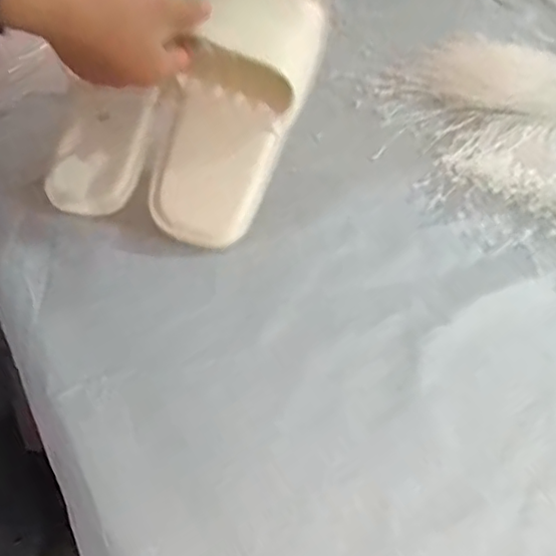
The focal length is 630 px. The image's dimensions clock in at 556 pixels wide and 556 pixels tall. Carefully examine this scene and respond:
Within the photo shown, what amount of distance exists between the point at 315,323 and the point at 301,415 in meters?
0.067

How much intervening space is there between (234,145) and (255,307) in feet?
0.405

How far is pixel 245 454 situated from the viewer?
348 millimetres

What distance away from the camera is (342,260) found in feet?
1.468

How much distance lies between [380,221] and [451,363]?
0.130 meters

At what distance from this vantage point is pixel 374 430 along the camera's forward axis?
36.3 centimetres

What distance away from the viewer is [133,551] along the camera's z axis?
1.050 ft

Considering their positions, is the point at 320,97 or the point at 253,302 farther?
the point at 320,97

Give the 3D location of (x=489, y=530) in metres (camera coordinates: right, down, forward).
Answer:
(0.104, 0.126, 0.328)

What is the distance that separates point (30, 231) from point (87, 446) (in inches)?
7.38

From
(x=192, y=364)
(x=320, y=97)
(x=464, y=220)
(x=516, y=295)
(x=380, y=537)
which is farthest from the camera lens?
(x=320, y=97)

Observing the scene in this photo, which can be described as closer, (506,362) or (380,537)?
(380,537)

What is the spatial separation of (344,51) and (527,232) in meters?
0.283

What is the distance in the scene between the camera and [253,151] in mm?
452

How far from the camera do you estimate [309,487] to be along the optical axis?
13.34 inches

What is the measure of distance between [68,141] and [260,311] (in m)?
0.207

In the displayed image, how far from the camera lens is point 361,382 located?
383 millimetres

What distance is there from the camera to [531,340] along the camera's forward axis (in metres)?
0.412

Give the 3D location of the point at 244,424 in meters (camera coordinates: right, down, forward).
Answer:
(-0.020, 0.083, 0.359)

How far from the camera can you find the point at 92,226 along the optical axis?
454 millimetres

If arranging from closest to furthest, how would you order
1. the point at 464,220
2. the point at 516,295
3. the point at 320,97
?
the point at 516,295, the point at 464,220, the point at 320,97

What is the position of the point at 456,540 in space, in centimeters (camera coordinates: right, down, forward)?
(8.7, 12.9, 32.3)
